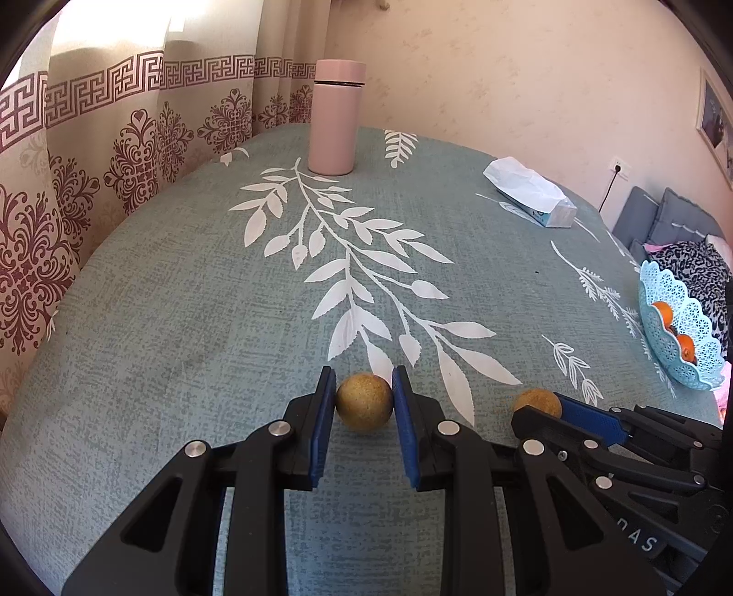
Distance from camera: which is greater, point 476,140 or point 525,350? point 476,140
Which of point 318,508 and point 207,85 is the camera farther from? point 207,85
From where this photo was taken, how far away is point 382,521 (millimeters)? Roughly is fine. 96 mm
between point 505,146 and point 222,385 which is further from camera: point 505,146
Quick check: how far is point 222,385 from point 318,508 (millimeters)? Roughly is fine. 78 mm
